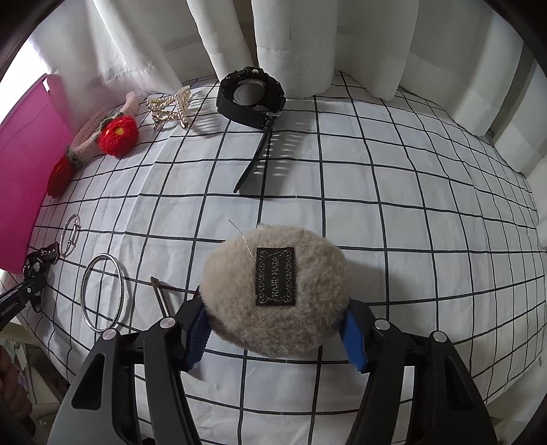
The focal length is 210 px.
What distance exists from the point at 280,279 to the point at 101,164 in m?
0.292

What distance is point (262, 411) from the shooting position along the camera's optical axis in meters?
0.101

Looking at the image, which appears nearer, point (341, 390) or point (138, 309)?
point (341, 390)

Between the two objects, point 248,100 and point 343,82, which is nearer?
point 248,100

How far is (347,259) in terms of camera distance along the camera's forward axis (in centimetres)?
14.0

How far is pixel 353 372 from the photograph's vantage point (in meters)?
0.109

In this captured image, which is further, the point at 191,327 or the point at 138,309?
the point at 138,309

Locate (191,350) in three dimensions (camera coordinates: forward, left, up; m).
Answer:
(0.065, 0.031, -0.043)

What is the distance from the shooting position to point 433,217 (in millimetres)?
147

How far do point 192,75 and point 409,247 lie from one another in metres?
0.390

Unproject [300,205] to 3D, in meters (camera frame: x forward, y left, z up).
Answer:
(0.158, -0.019, 0.021)

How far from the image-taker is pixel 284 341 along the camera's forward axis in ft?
0.262

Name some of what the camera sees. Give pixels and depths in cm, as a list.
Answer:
- table [427, 219]: 14.7 cm
- black wristwatch [251, 94]: 18.5 cm
- round beige fluffy pouch [275, 291]: 8.1 cm

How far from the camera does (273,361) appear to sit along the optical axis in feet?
0.380

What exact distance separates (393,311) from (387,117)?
215mm

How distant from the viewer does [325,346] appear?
118 mm

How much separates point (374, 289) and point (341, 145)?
132 millimetres

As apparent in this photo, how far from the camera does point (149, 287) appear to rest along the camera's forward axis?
0.138m
